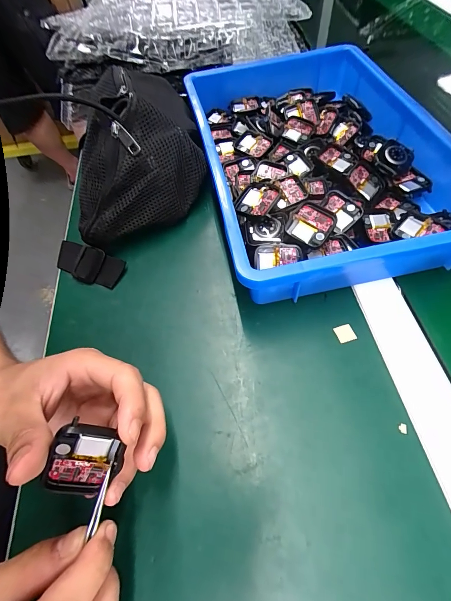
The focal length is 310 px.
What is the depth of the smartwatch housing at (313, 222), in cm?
28.0
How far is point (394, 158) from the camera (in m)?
0.34
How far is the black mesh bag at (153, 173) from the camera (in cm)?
34.2
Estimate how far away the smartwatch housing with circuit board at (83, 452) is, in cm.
17.3
